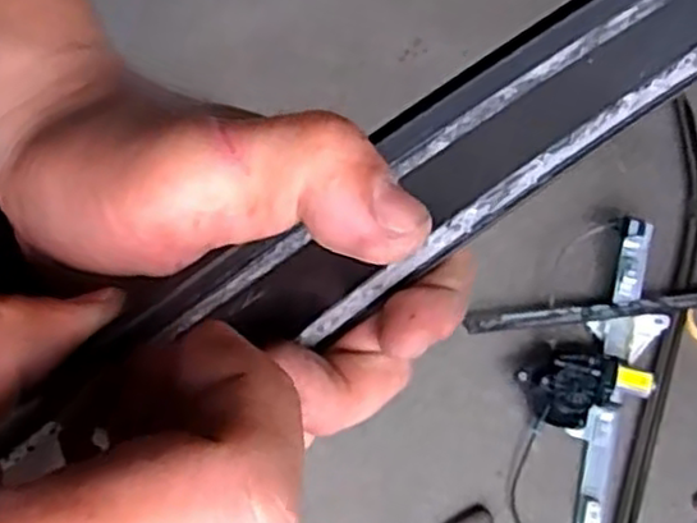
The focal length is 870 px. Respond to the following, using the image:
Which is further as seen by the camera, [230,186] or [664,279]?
[664,279]

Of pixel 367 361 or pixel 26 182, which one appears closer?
pixel 26 182

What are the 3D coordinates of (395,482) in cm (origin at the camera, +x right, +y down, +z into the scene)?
(6.8, 32.4, 130.5)

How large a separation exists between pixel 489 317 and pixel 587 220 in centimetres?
26.0

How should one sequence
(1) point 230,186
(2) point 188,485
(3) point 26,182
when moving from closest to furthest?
(2) point 188,485, (1) point 230,186, (3) point 26,182

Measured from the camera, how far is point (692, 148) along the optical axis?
4.842 ft

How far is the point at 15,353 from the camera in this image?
184 mm

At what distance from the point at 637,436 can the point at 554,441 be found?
12.3cm

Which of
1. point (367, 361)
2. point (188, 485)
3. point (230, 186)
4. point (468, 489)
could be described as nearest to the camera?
point (188, 485)

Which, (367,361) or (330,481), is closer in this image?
(367,361)

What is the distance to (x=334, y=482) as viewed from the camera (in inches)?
51.81

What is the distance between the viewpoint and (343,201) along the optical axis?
17.9 cm

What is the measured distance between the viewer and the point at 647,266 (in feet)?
4.516

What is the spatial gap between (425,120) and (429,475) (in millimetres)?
1154

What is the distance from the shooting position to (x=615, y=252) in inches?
54.29

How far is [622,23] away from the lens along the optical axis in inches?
8.28

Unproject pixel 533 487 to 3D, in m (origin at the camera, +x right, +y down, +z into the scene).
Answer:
(0.262, 0.321, 1.270)

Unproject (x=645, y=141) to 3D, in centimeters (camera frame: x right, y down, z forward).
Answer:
(50.6, -20.7, 149.9)

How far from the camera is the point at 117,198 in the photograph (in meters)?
0.184

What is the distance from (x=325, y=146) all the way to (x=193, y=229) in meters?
0.033

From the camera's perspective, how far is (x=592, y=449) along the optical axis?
1.277 m

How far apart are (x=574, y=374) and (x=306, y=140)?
3.848ft

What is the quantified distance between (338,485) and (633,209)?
0.656m
